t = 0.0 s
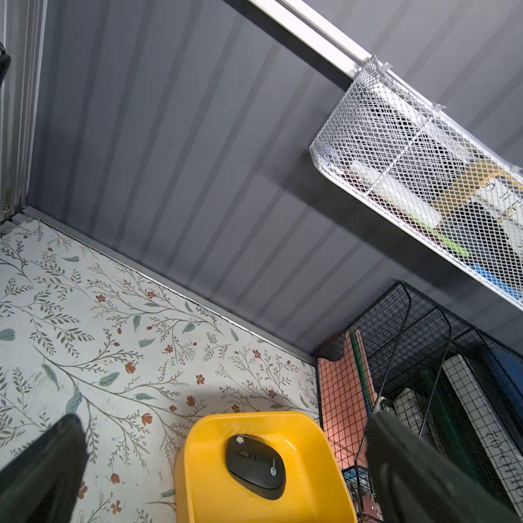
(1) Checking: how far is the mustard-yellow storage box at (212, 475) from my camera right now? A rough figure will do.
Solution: Approx. 0.40 metres
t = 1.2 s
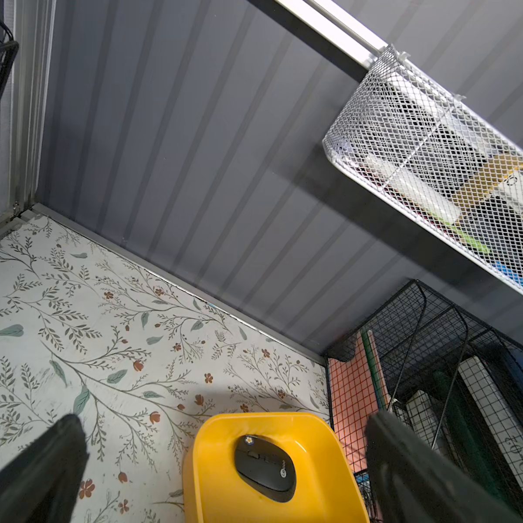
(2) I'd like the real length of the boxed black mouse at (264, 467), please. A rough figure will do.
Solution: Approx. 0.09 metres
